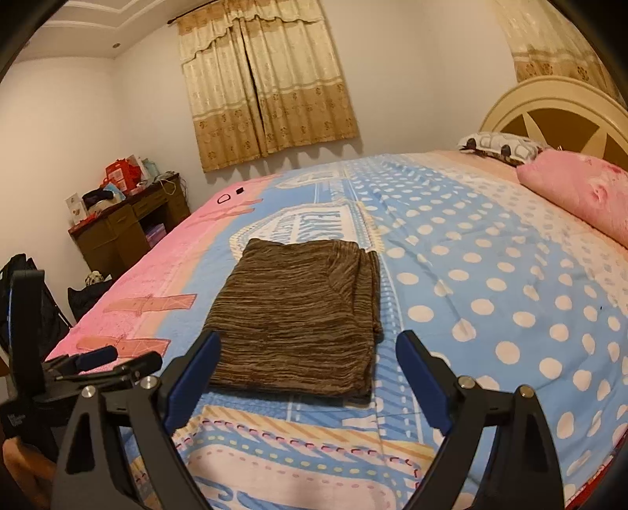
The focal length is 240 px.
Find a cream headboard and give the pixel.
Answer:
(561,114)

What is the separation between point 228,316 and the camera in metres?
0.28

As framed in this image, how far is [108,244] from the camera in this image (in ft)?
4.27

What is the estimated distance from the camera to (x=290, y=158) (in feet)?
6.80

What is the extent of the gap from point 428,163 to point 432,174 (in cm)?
24.7

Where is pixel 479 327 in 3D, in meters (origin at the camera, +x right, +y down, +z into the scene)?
(0.188, 0.064, 0.205)

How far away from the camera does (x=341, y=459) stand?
14.2 centimetres

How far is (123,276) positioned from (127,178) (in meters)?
1.82

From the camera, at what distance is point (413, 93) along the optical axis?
62.45 inches

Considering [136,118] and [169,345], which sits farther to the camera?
[136,118]

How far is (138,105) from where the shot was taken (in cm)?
165.5

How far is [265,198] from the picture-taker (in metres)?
0.86

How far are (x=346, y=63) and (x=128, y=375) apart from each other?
2.38 metres

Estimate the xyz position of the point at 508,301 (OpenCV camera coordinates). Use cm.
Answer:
(24.9, 4.1, 21.5)

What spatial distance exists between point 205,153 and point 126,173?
32.01 inches

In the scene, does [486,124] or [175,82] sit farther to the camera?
[175,82]

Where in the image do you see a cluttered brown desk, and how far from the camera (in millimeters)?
[130, 224], 1437 millimeters

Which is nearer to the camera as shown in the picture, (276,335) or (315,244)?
(276,335)

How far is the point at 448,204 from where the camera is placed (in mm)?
483
